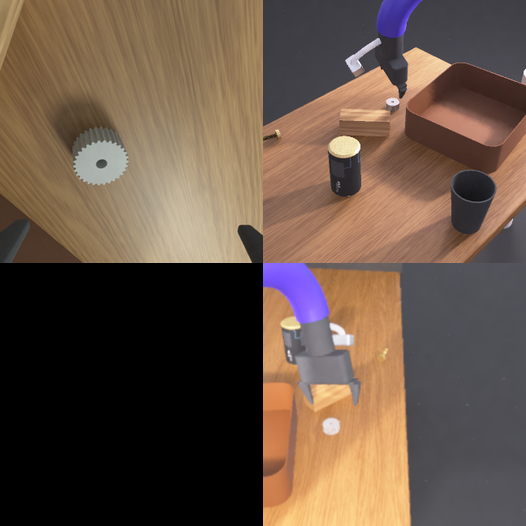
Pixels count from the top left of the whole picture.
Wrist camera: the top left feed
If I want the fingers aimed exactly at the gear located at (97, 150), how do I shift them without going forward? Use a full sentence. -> Getting the TCP in line with the gear located at (97, 150) takes 2.3 centimeters to the left and 1.7 centimeters up.
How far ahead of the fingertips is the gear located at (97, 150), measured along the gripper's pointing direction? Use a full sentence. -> The gear located at (97, 150) lies ahead of the gripper tips, along the gripper axis, by 5.0 centimeters.
